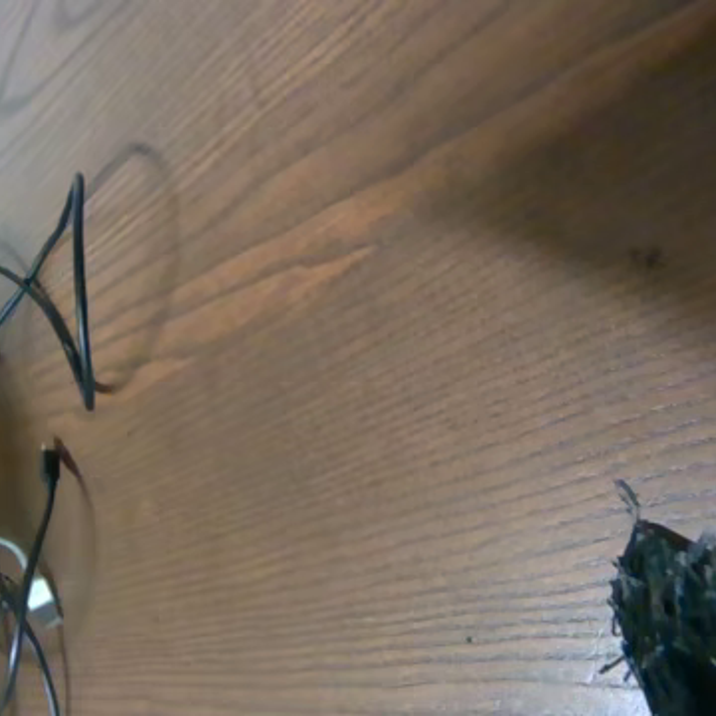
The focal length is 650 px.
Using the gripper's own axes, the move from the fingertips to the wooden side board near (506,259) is 6.7cm to the right, 1.6cm up and 11.8cm forward.
